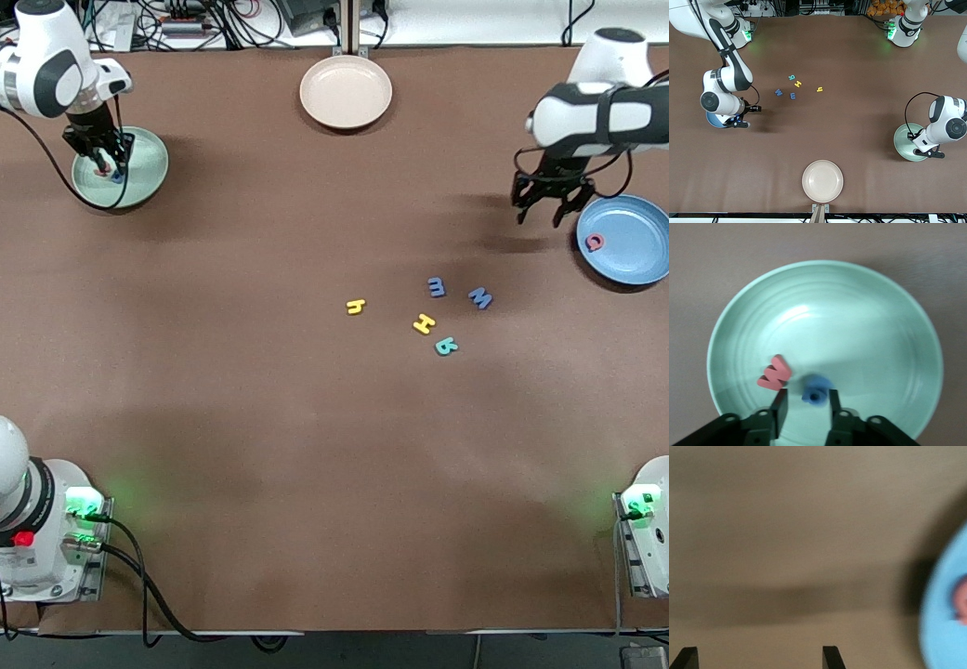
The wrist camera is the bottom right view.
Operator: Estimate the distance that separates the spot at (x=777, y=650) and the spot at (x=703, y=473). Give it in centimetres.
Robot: Approximately 13.7 centimetres
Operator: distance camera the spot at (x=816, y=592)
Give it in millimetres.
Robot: Approximately 213 millimetres
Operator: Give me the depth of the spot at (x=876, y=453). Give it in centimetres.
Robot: Approximately 17.8 centimetres
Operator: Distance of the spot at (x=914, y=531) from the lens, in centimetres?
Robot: Approximately 19.8 centimetres
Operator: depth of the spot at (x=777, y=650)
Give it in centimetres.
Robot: Approximately 23.3 centimetres
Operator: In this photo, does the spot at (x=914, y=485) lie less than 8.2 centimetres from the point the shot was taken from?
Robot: No
